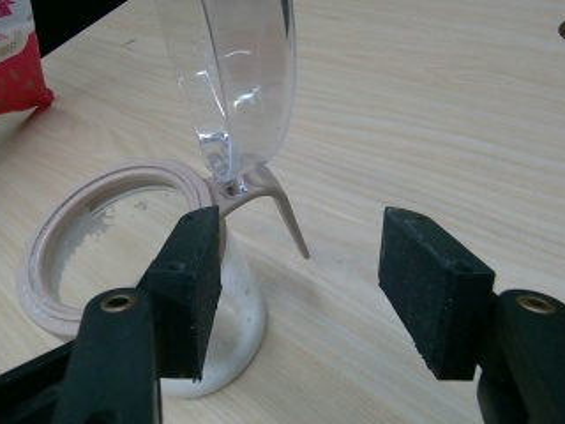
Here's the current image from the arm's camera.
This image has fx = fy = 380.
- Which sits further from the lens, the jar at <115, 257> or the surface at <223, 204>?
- Comparing the surface at <223, 204> with the jar at <115, 257>, the object at greater depth is the jar at <115, 257>.
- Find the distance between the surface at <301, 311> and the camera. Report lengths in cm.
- From the viewpoint of this photo, the surface at <301, 311> is 20.8 cm away.
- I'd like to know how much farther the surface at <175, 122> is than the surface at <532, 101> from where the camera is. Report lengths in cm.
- The distance from the camera to the surface at <175, 122> exceeds that to the surface at <532, 101> by 6.5 cm.
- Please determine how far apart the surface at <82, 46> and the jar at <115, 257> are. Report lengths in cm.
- The estimated distance from the jar at <115, 257> to the surface at <82, 46> is 35.4 cm.
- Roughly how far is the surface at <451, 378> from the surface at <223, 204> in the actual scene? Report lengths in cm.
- The distance of the surface at <451, 378> from the surface at <223, 204> is about 9.6 cm.
